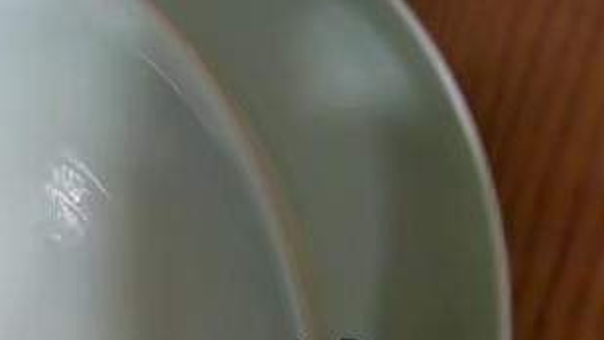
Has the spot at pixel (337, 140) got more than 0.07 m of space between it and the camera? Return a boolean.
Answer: true
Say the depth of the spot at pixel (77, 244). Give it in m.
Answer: 0.135 m
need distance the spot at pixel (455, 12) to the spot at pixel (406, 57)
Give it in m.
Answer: 0.014 m
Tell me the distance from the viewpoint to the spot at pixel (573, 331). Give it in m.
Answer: 0.118 m
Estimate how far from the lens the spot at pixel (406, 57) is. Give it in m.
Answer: 0.127 m
